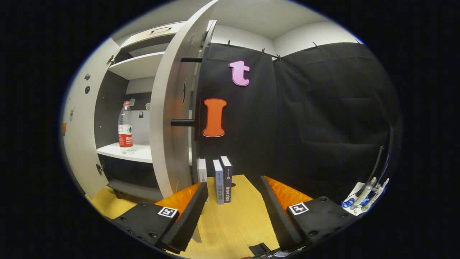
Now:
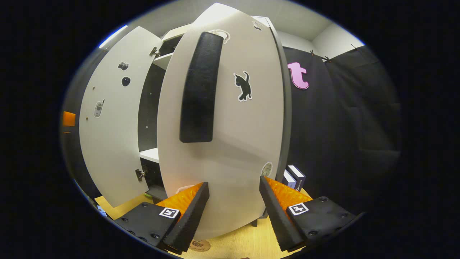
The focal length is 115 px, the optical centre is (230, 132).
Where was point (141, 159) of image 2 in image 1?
[98, 155]
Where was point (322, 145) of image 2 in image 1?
[261, 137]
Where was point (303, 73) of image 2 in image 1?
[245, 71]
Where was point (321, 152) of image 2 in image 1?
[260, 144]
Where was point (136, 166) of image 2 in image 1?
[96, 161]
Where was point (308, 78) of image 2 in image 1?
[250, 75]
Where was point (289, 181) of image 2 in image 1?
[217, 170]
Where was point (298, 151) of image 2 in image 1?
[233, 144]
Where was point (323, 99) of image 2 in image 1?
[263, 95]
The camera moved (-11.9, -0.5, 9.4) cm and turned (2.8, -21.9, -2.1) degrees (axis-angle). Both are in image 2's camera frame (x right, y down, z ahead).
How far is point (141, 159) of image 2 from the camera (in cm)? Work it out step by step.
Match in image 1: (98, 155)
Lens distortion: too large to triangulate
Depth by eye ≈ 34.2 cm
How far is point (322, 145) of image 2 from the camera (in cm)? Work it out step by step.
Match in image 1: (261, 137)
Lens distortion: too large to triangulate
Depth by eye ≈ 65.5 cm
